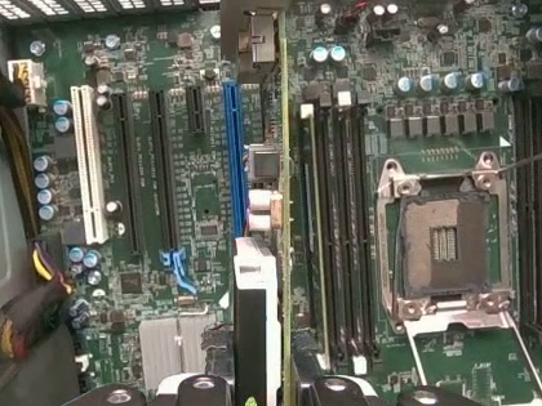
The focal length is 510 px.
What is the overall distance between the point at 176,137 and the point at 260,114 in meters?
0.049

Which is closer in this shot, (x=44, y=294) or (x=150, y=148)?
(x=44, y=294)

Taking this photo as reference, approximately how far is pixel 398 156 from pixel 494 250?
8.1 centimetres

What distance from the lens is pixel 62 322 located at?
261 millimetres

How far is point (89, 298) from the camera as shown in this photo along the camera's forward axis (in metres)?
0.289

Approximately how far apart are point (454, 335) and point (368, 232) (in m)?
0.084

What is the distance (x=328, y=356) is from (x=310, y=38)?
7.13 inches

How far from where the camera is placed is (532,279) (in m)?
0.311

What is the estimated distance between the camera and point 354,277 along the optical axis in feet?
0.980

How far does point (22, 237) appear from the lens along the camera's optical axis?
27.2cm

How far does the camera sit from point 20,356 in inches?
8.59

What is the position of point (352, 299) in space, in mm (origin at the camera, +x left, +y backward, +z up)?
(-47, -299, -56)

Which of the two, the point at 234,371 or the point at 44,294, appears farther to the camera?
the point at 44,294

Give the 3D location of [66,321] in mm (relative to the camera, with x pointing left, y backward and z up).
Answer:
(115, -278, -67)

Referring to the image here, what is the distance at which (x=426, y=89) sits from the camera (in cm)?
28.6

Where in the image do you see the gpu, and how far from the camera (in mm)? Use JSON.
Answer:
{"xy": [253, 309], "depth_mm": 129}

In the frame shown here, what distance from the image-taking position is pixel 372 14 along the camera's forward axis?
280 mm

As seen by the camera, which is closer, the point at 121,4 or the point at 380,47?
the point at 121,4
